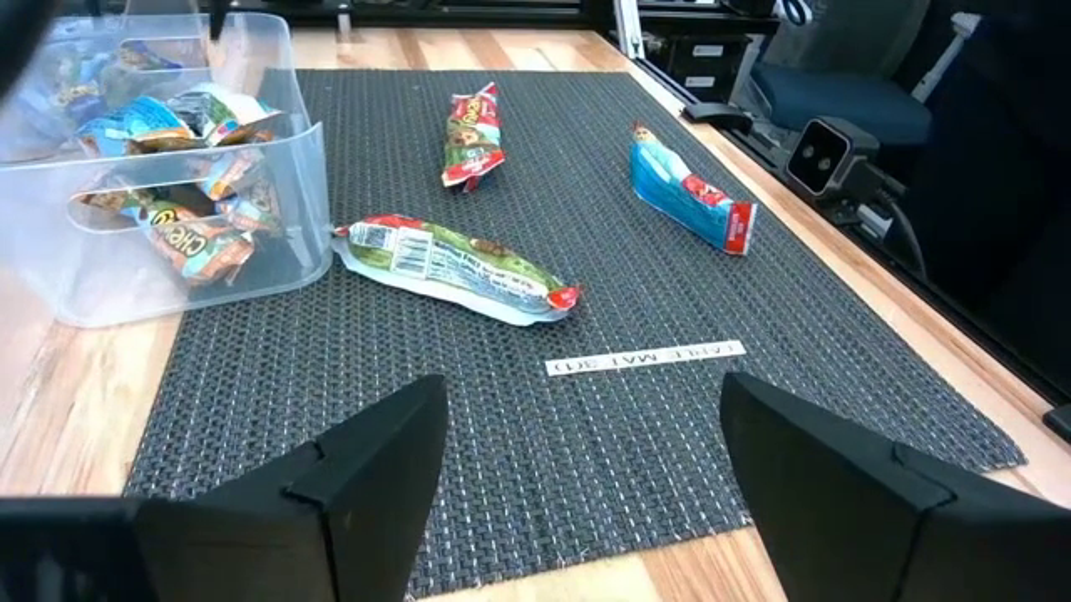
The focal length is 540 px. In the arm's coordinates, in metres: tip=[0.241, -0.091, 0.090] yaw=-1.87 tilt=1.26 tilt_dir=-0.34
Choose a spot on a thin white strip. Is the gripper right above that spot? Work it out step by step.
Thin white strip: at (730, 348)
Going straight down, the gripper lands: below the picture
Gap right in the picture ≈ 0.098 m
Gap up in the picture ≈ 0.131 m
Picture right, in the arm's axes = (cos(yaw), sin(yaw)) = (cos(-1.87), sin(-1.87)) = (-0.295, -0.956)
Picture up, in the arm's axes = (-sin(yaw), cos(yaw)) = (0.956, -0.295)
Move = gap right × picture right + gap up × picture up = 0.098 × (-0.295, -0.956) + 0.131 × (0.956, -0.295) = (0.096, -0.132) m
Target = tip + move = (0.241, -0.091) + (0.096, -0.132) = (0.337, -0.223) m
Distance to move = √(0.096² + (-0.132)²) = 0.163 m
Lined up (within 0.02 m)? 0.163 ≥ 0.02, so no
